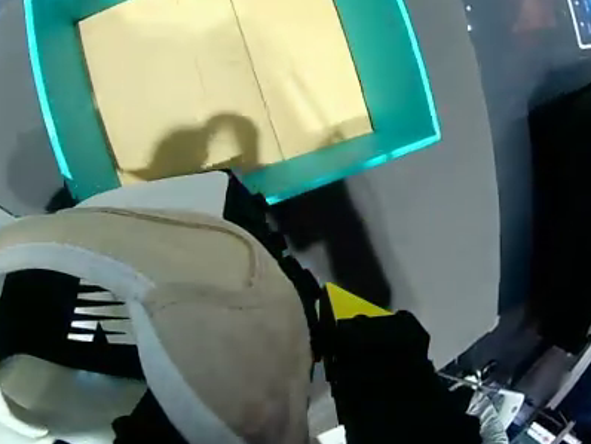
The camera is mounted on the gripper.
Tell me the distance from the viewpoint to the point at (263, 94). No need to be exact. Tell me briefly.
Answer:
Somewhere near 37cm.
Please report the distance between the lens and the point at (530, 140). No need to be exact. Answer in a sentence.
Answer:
The camera is 145cm from the point at (530, 140).
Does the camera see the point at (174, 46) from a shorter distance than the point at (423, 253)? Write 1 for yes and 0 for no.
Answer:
1
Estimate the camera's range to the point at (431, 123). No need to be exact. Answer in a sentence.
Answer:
The point at (431, 123) sits about 31cm away.
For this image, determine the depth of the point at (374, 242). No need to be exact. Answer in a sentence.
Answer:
The point at (374, 242) sits about 49cm away.
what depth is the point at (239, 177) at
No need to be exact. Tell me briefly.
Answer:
Estimated at 39cm.
